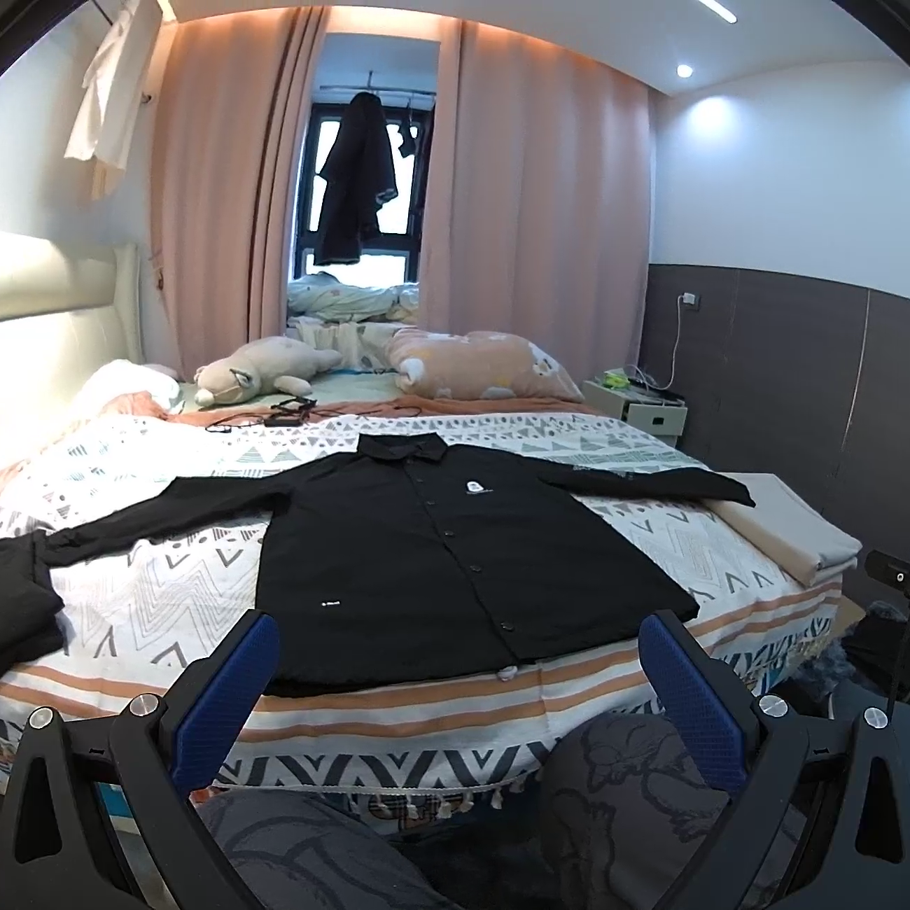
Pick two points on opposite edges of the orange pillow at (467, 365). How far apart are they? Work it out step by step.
Real size: about 65.1 cm
Opposite edges: (389, 362), (565, 370)
Size in the image = sqrt((565 - 389)^2 + (370 - 362)^2) = 176 px
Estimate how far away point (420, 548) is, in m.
0.558
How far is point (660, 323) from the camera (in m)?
2.077
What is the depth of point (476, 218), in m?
1.703
